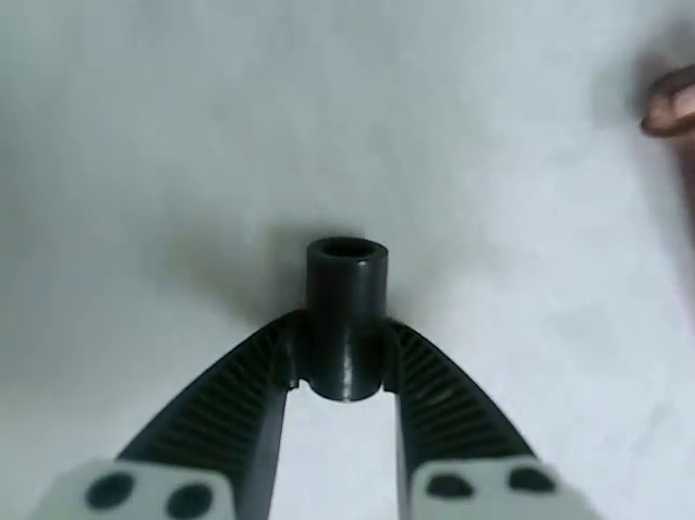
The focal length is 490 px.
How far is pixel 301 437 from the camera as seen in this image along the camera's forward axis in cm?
13.5

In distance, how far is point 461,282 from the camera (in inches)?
4.65

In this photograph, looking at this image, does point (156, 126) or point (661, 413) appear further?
point (661, 413)

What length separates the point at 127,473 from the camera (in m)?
0.076

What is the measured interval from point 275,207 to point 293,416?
0.194ft

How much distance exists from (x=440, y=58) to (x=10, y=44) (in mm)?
88

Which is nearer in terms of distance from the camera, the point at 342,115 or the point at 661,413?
the point at 342,115

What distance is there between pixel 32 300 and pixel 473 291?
10.5 centimetres

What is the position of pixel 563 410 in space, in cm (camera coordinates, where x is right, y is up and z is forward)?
(5.7, -4.0, 12.9)

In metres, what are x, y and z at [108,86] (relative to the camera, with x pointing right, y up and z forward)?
(-0.050, 0.036, 0.103)

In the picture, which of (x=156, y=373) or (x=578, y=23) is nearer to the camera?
(x=578, y=23)

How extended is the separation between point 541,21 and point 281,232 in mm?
72

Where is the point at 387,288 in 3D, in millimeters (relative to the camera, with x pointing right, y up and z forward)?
(10, -7, 119)

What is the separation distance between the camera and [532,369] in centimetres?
12.6

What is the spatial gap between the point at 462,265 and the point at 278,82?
0.059 meters

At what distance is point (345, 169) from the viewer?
0.110m

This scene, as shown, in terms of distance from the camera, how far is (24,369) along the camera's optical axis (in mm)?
123

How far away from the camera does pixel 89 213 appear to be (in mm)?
111

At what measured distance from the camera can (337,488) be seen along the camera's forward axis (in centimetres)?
13.9

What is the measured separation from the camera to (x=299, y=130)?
0.107 m

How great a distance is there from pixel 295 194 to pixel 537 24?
0.062 metres
